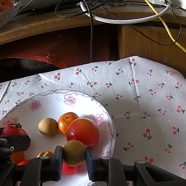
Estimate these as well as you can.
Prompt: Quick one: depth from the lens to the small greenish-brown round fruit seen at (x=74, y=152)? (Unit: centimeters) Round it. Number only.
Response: 13

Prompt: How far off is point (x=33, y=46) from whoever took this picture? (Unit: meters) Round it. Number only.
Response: 0.40

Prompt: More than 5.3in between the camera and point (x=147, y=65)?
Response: yes

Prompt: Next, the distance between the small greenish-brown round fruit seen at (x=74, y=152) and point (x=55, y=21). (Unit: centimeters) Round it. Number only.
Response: 24

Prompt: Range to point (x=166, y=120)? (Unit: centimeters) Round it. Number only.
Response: 23

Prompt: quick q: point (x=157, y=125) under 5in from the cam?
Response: no

